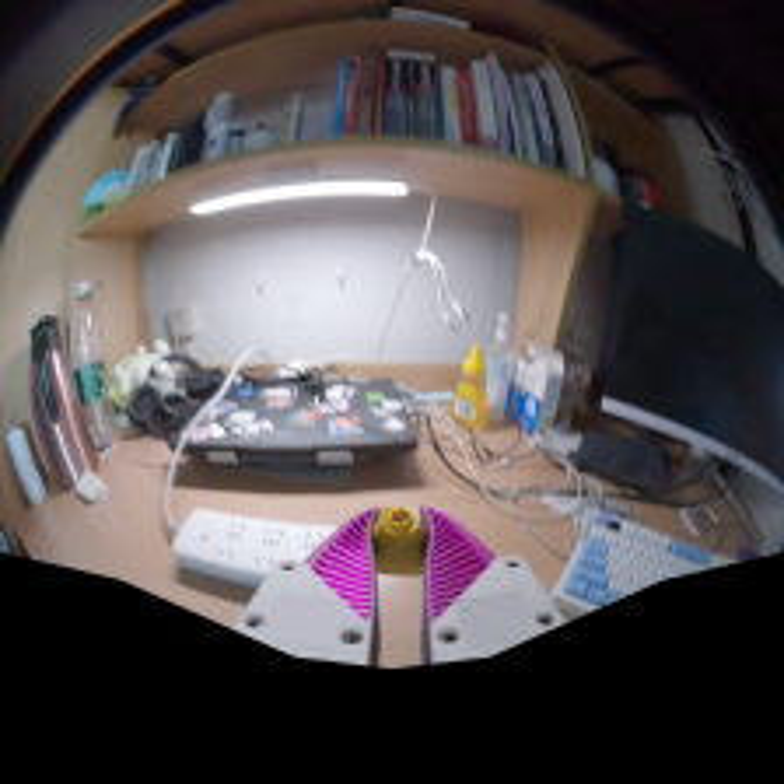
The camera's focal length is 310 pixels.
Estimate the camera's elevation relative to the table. 258 mm
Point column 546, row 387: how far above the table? 98 mm
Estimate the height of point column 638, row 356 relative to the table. 192 mm
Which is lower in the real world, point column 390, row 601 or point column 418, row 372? point column 390, row 601
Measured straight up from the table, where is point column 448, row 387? 26 mm
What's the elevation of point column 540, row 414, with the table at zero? 46 mm
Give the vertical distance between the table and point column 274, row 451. 52 mm
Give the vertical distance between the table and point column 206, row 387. 61 mm
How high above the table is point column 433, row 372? 60 mm
